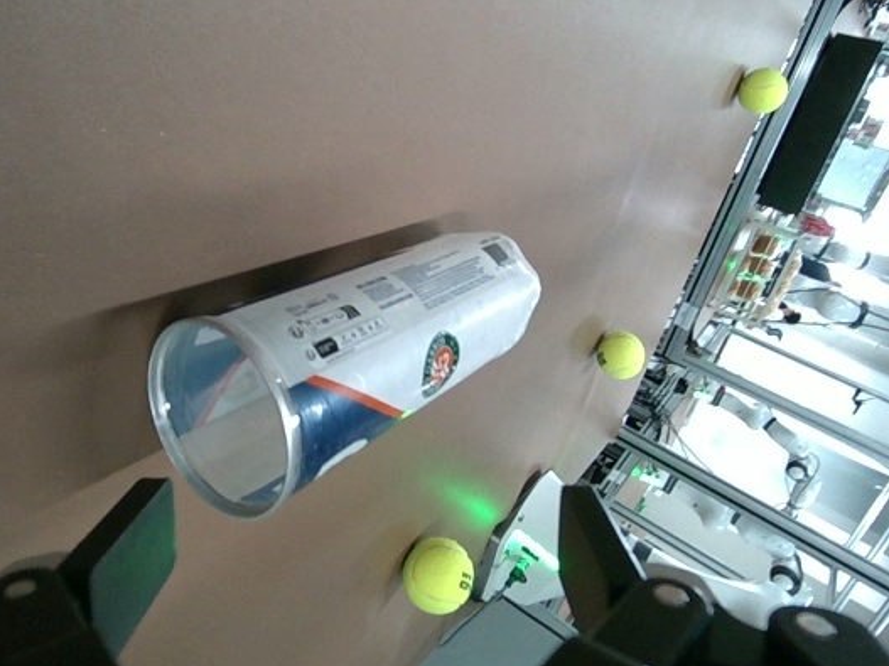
The estimated width of the ball near x=439, y=570 is 0.063 m.
